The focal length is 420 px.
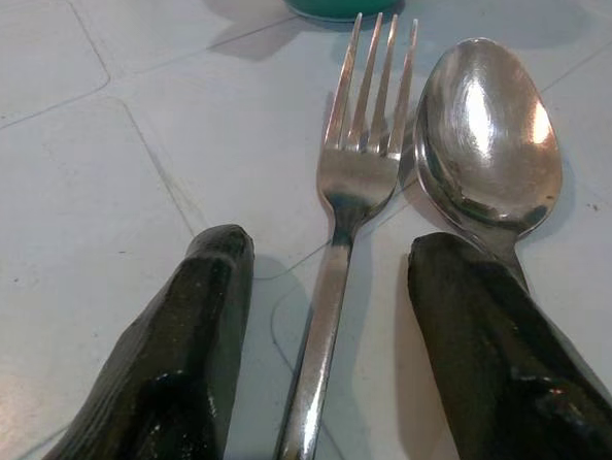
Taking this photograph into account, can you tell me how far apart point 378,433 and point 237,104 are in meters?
0.112

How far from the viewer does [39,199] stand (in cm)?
12.0

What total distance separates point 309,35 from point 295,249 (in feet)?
0.363

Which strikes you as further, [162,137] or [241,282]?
[162,137]

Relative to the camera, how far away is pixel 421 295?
97 mm

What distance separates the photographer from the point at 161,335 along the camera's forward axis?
0.208 feet

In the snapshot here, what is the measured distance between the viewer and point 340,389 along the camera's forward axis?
86 millimetres

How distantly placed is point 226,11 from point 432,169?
5.25 inches

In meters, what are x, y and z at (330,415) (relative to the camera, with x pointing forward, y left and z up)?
(0.083, -0.005, -0.036)

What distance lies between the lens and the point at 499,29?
0.585ft

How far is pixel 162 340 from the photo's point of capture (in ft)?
0.205

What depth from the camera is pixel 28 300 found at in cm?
10.0

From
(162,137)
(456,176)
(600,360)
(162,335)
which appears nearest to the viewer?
(162,335)

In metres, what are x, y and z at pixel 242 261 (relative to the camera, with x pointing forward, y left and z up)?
(0.095, 0.014, -0.007)

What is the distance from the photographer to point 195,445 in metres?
0.064

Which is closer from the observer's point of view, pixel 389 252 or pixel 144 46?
pixel 389 252

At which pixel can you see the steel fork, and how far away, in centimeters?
[350,186], 11.6 centimeters

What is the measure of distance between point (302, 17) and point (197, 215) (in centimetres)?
11.8
